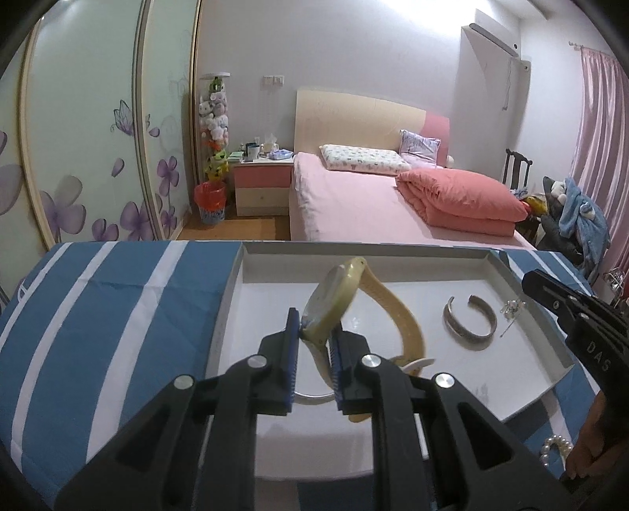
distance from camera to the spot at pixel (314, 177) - 4.8 ft
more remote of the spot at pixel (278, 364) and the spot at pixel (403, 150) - the spot at pixel (403, 150)
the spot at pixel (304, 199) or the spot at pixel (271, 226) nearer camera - the spot at pixel (304, 199)
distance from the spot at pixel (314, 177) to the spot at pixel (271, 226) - 1.8 ft
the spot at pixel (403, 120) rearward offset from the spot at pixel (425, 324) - 5.2 ft
